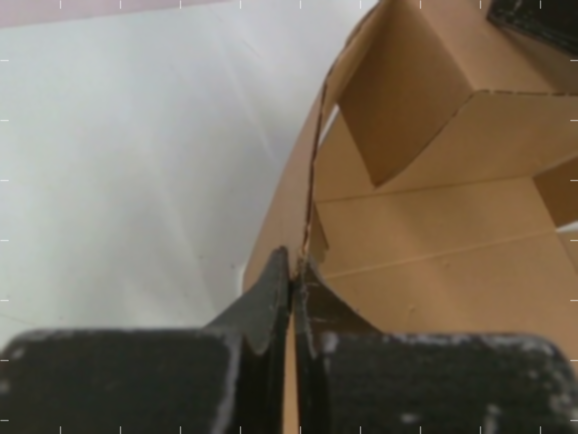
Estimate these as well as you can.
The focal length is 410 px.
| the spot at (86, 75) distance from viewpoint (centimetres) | 30.7 |
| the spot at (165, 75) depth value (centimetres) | 32.6 |
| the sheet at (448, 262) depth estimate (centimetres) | 31.0 |
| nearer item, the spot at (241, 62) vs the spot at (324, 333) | spot at (324, 333) |
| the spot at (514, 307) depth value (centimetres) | 31.1 |
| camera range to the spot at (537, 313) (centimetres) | 31.4 |
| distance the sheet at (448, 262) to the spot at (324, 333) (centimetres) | 26.0 |
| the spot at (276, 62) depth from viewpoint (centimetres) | 36.1 |
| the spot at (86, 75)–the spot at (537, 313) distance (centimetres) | 39.4 |
